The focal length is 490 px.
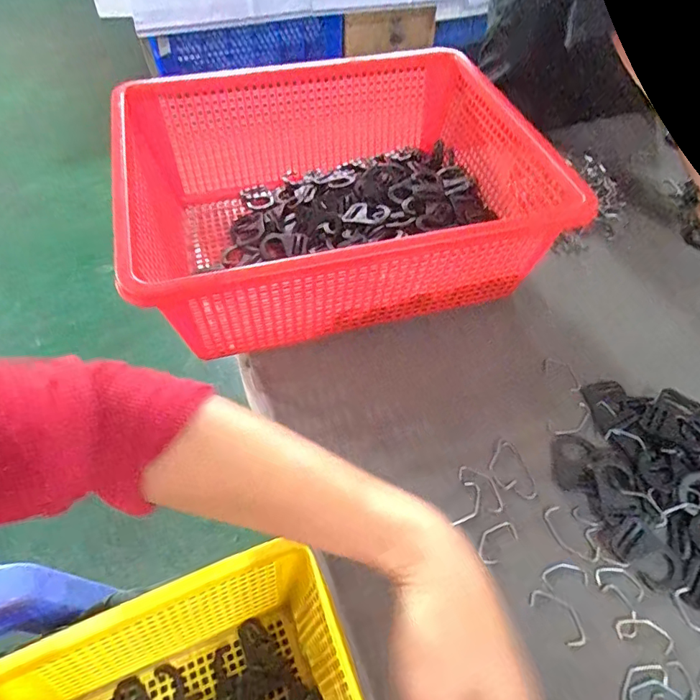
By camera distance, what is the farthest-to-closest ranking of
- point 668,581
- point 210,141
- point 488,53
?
point 488,53
point 210,141
point 668,581

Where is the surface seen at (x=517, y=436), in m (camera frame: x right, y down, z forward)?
(0.142, 0.074, 0.418)

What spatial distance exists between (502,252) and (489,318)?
8.0 centimetres

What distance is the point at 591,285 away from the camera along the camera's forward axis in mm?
534

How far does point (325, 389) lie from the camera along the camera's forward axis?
1.436ft

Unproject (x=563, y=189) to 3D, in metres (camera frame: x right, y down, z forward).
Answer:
(0.188, -0.141, 0.433)

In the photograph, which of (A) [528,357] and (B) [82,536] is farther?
(B) [82,536]

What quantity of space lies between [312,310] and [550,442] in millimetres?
231

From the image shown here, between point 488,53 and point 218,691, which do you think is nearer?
point 218,691

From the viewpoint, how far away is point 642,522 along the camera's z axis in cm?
37.2

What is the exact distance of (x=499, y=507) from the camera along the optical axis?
1.248 feet

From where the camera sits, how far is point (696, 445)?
1.309ft

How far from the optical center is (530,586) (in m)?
0.345

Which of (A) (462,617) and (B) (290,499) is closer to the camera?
(A) (462,617)

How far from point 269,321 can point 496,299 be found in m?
0.234

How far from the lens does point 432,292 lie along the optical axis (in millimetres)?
458

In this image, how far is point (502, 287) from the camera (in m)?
0.487

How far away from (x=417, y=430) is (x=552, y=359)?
15.5cm

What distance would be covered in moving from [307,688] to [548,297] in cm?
42.7

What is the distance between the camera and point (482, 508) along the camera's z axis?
1.244 ft

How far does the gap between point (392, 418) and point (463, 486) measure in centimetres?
7.9

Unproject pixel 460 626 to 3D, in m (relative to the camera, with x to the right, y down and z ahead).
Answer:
(0.048, 0.120, 0.213)

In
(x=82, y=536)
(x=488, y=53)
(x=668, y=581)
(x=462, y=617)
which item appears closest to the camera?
(x=462, y=617)
